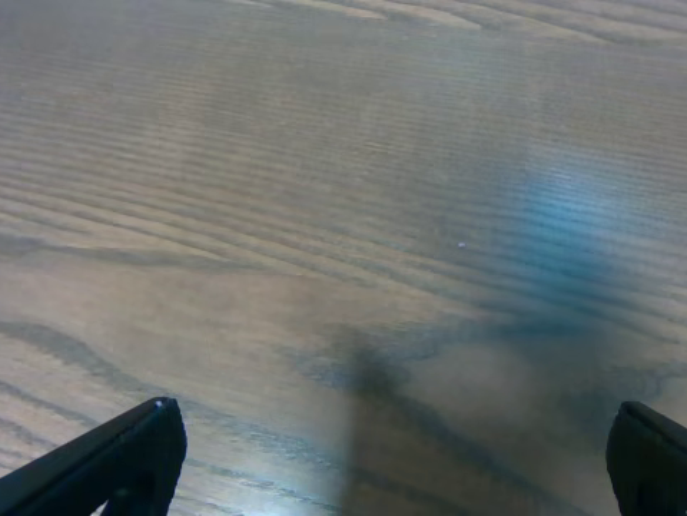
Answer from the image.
What is the distance between the camera and the spot at pixel column 643, row 277?
Answer:
About 19.5 cm.
What is the distance between the camera and the spot at pixel column 434, row 281?
Answer:
About 21.0 cm.
What is the distance between the camera and the spot at pixel column 229, row 165?
Answer:
About 25.7 cm.
